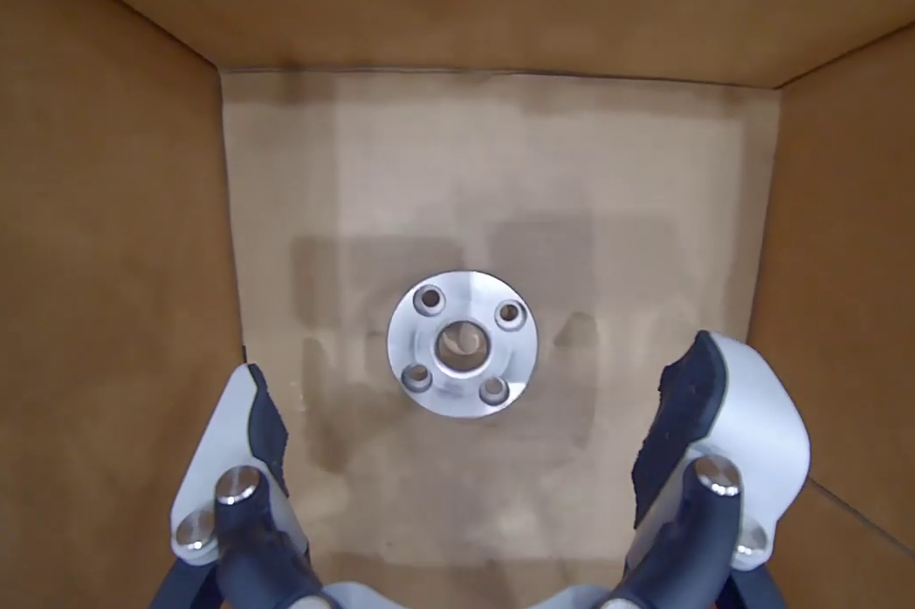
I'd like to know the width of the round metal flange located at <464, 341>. The round metal flange located at <464, 341>: about 53 mm.
